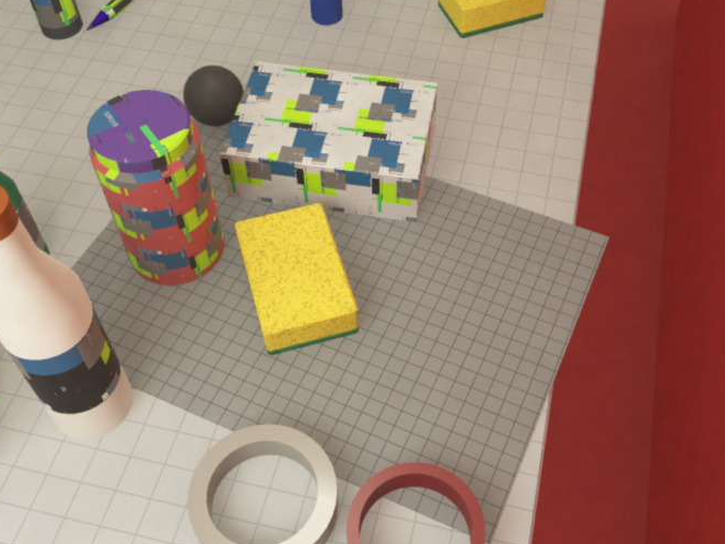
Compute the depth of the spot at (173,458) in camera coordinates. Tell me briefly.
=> Depth: 64.3 centimeters.
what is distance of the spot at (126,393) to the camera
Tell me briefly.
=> 65.3 centimeters.
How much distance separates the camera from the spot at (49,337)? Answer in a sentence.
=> That's 54.5 centimeters.
